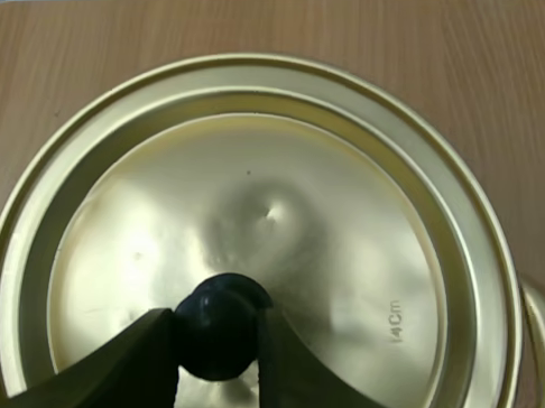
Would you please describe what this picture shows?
The picture shows a round, shiny gold-coloured metal item on a wood-grain surface, seen from above, with a round black knob between dark gripper fingers.

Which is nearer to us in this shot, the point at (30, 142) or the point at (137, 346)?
The closer one is the point at (137, 346).

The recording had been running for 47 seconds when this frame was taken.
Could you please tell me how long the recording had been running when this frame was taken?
The recording had been running for 47 seconds.

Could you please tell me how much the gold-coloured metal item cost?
Sorry, the photo can't show its price.

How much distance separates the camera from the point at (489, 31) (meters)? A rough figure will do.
Close to 0.26 metres.

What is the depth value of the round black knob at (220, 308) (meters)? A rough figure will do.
The round black knob at (220, 308) sits about 0.12 metres away.

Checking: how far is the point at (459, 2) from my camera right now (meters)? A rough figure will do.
It's 0.27 metres away.

